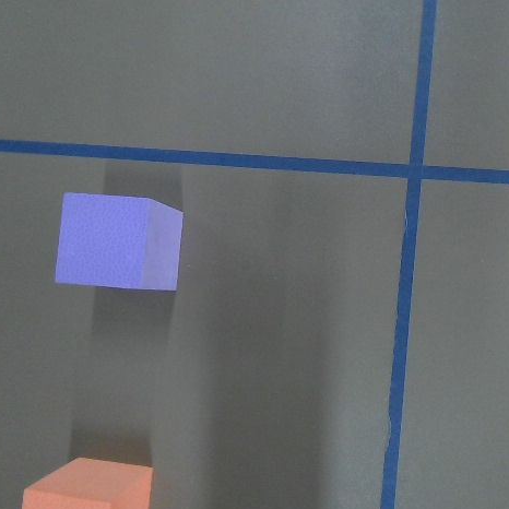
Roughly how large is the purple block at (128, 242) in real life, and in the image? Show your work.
True size ≈ 8.1 cm
Edge pixels: (59, 237), (179, 246)
Size in the image = √((179 − 59)² + (246 − 237)²) = 120 px
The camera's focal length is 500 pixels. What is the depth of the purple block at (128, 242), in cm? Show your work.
Distance = focal length × true size / size in the image = 500 × 8.1 / 120 = 33.8 cm
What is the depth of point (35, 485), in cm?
33.2
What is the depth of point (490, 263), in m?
0.368
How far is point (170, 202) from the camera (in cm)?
39.2
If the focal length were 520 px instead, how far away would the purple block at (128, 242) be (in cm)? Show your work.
Distance = focal length × true size / size in the image = 520 × 8.1 / 120 = 35.1 cm
